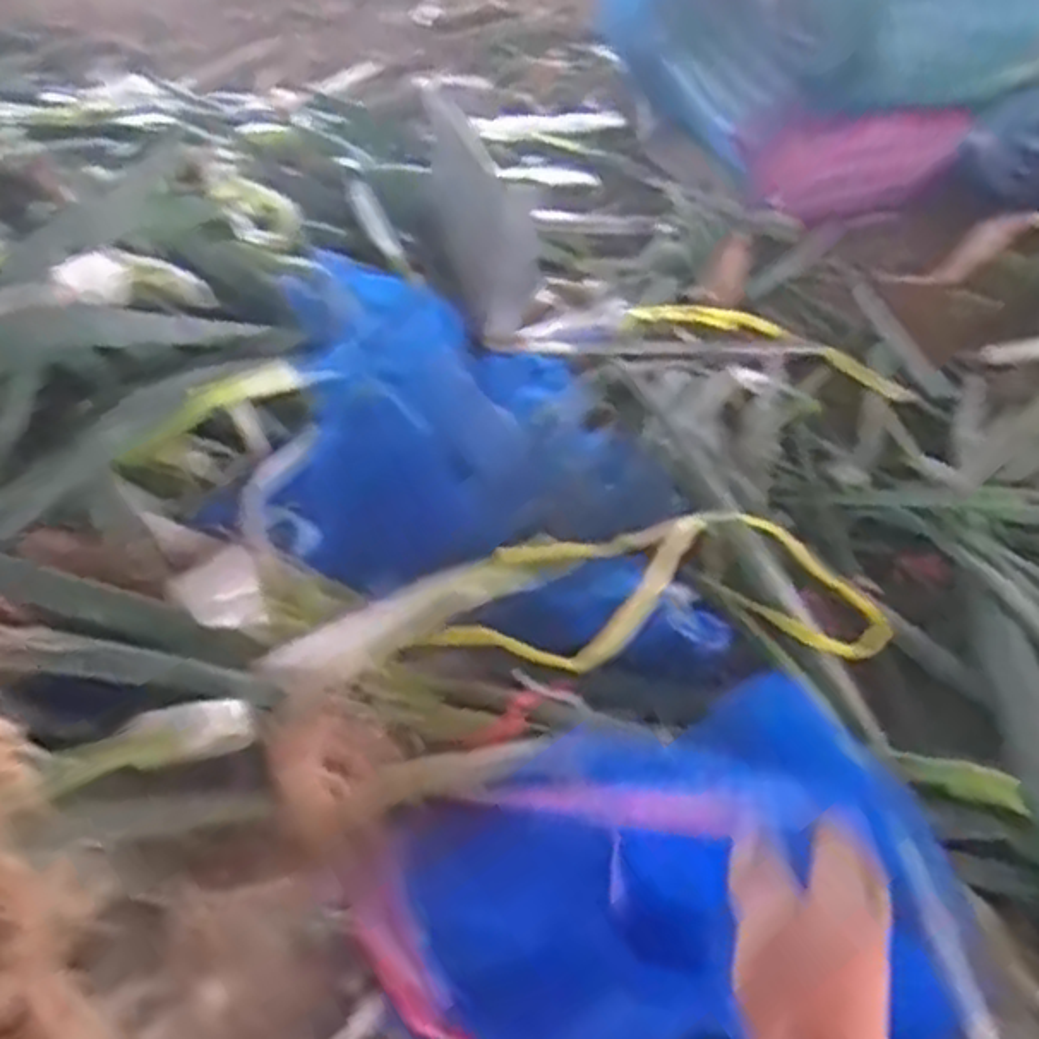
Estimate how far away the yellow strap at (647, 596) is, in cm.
82.5
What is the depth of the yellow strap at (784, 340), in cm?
113.9
